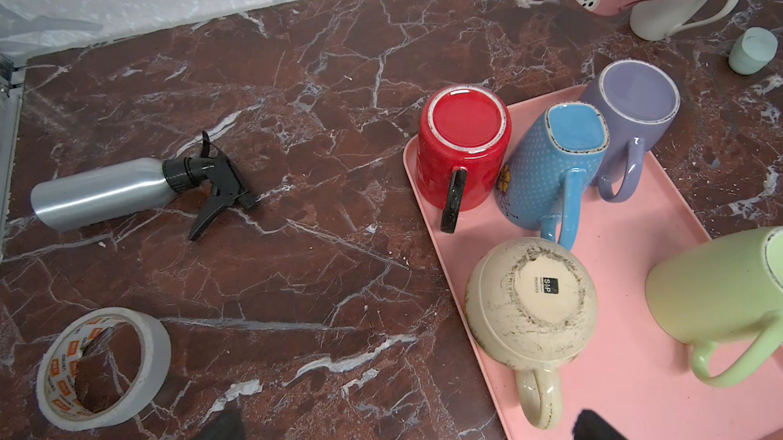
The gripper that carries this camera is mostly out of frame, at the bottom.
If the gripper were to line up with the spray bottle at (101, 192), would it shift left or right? left
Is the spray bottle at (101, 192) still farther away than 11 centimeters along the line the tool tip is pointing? yep
